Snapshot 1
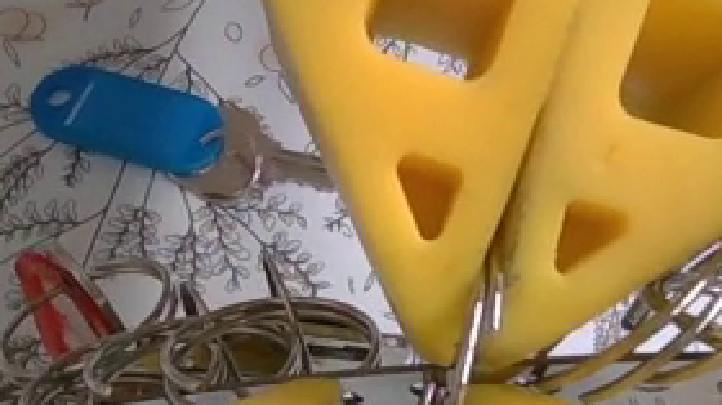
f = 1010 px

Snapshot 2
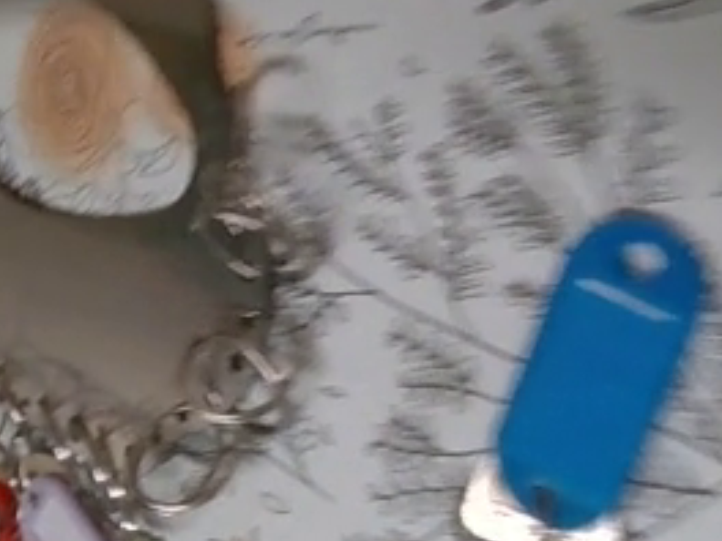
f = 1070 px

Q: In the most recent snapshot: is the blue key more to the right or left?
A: right
